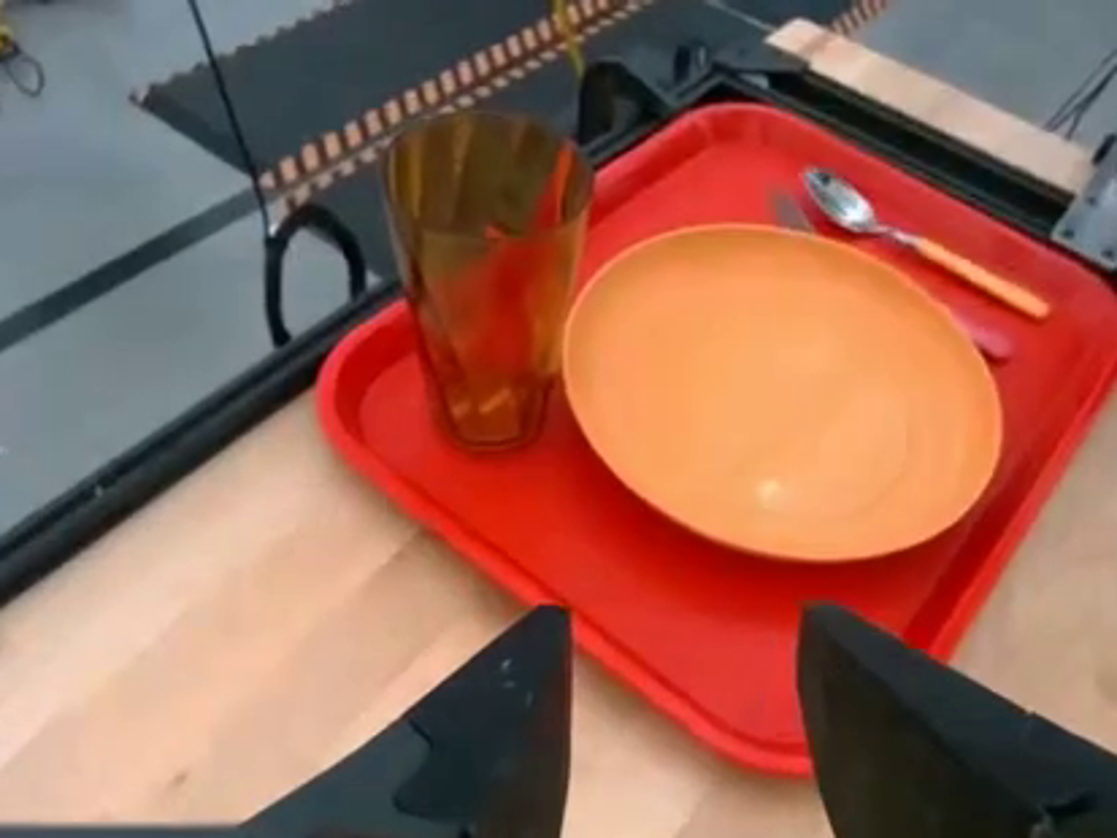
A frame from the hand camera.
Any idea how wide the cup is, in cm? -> 7 cm.
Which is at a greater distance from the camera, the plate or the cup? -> The plate.
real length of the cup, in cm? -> 16 cm.
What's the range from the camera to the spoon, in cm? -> 62 cm.
